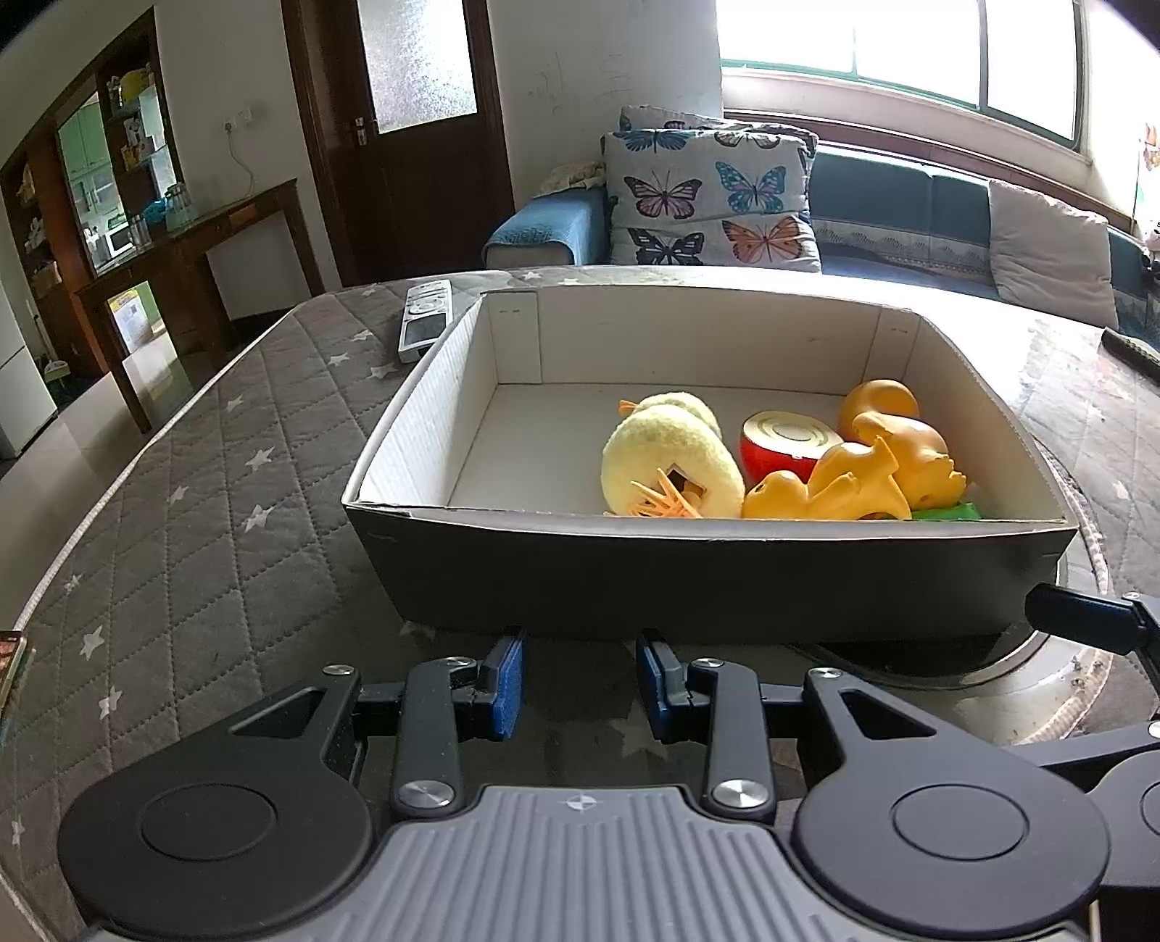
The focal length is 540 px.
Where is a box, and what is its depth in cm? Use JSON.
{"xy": [485, 548], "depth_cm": 16.9}
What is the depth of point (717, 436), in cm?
24.3
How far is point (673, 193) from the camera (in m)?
1.327
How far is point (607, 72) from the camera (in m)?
1.380
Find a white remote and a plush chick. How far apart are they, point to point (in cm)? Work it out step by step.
White remote: pixel (428, 302), depth ≈ 45.9 cm
Plush chick: pixel (666, 436), depth ≈ 20.7 cm
Gap across the image ≈ 24.0 cm
Depth gap = 45.9 - 20.7 = 25.2 cm
Distance = √(gap across the image² + depth gap²) = √(24.0² + 25.2²) = 34.8 cm
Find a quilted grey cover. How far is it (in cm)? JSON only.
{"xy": [219, 574], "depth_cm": 25.3}
